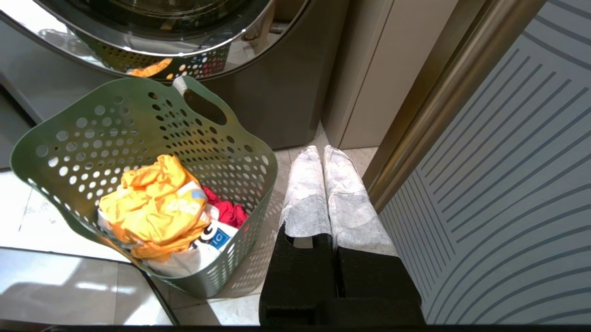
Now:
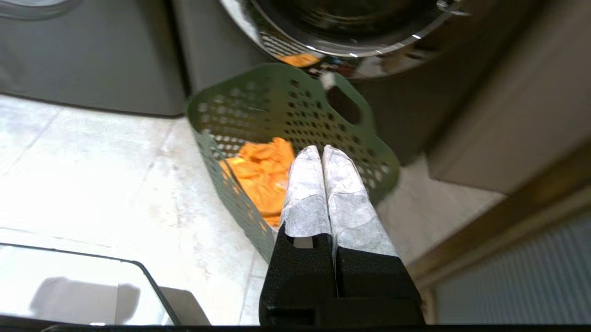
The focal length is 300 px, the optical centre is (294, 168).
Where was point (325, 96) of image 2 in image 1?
[185, 101]
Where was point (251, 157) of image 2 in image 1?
[133, 186]
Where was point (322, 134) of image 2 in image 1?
[200, 141]
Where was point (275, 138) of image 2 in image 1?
[159, 156]
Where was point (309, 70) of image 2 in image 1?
[166, 77]
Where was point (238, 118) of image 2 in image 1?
[99, 149]
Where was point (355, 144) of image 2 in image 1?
[231, 143]
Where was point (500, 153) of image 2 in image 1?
[382, 110]
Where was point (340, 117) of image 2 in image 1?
[206, 120]
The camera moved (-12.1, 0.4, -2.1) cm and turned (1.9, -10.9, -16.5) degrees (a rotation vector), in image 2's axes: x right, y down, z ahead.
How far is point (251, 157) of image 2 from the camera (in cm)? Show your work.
Same point in image 1: (133, 186)
Lens distortion: small
With the camera's turn undone = (133, 186) rotated by (-1.9, 10.9, 16.5) degrees = (200, 159)
Disparity in x = 200 - 251 = -51 px
Pixels from centre = 200 - 294 = -94 px
Depth = (focal length * move right - pixels from centre * move ahead) / disparity = (300 * (-12.1) - (-94) * (-2.1)) / (-51) = (-3630 - 197.4) / (-51) = -3827.4 / (-51) = 75.0 cm
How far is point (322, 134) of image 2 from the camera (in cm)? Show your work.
Same point in image 1: (200, 141)
Lens distortion: small
With the camera's turn undone = (200, 141) rotated by (-1.9, 10.9, 16.5) degrees = (269, 135)
Disparity in x = 269 - 322 = -53 px
Pixels from centre = 269 - 294 = -25 px
Depth = (focal length * move right - pixels from centre * move ahead) / disparity = (300 * (-12.1) - (-25) * (-2.1)) / (-53) = (-3630 - 52.5) / (-53) = -3682.5 / (-53) = 69.5 cm
